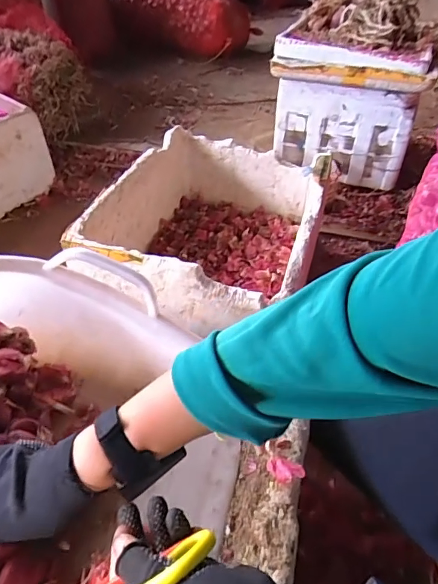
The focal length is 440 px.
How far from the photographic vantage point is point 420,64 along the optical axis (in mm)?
1163

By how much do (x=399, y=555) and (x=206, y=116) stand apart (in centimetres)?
170.9

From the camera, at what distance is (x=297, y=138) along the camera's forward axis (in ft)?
4.570

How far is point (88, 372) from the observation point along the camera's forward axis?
0.587 m

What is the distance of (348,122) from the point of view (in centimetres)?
130.9

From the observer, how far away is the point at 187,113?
1885 millimetres

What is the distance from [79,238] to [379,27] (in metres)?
1.083

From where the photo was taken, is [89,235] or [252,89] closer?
[89,235]

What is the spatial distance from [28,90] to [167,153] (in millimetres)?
654

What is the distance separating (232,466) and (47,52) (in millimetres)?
1490

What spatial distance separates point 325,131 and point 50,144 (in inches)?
37.03

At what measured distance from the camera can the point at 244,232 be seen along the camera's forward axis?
116.9cm

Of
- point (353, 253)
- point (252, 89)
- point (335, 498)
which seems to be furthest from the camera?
point (252, 89)

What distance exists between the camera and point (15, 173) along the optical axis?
4.286 ft

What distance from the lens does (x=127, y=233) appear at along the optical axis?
985 millimetres

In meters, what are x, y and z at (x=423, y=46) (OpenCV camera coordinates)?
(0.595, -0.713, 1.269)

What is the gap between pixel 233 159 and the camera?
122.3cm

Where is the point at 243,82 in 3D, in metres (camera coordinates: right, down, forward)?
(0.123, -1.067, 2.234)

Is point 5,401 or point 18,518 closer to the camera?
point 18,518

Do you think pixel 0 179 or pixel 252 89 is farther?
pixel 252 89

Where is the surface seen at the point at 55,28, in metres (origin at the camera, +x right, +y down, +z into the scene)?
(-0.588, -0.947, 1.584)

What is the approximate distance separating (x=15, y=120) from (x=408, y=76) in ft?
3.547

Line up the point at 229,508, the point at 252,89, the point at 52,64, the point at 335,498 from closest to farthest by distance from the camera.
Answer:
the point at 229,508 → the point at 335,498 → the point at 52,64 → the point at 252,89
